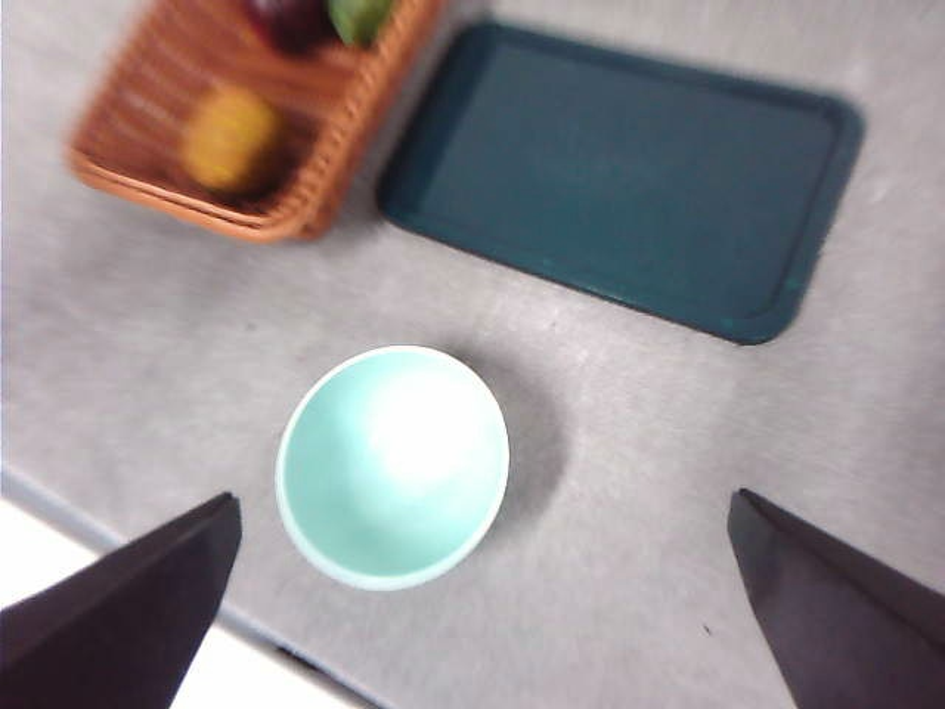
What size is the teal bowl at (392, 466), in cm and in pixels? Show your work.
Physical size ~ 12.4 cm
Edges: (392, 346), (392, 588)
Size in pixels = 588 - 346 = 242 px
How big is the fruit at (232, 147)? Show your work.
Physical size ~ 6.7 cm
Edges: (211, 190), (258, 97)
Size in pixels = sqrt((258 - 211)**2 + (190 - 97)**2) = 104 px
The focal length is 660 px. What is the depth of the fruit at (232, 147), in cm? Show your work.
Depth = focal length * physical size / size in pixels = 660 * 6.7 / 104 = 42.5 cm
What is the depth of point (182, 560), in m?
0.102
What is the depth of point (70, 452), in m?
0.433
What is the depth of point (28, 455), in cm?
43.9
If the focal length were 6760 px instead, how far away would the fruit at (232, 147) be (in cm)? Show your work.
Depth = focal length * physical size / size in pixels = 6760 * 6.7 / 104 = 435.5 cm
